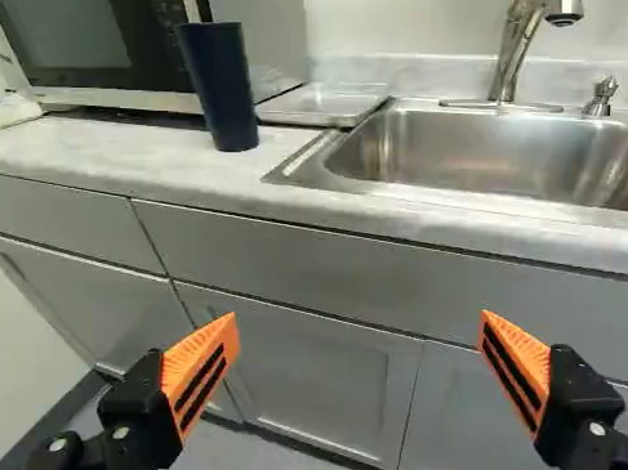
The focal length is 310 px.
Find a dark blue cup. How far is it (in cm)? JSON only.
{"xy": [219, 85], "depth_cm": 43.4}
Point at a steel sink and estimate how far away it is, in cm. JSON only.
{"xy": [539, 169], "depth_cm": 68.7}
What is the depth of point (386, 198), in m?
0.358
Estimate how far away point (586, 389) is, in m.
0.112
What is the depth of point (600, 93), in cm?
61.8
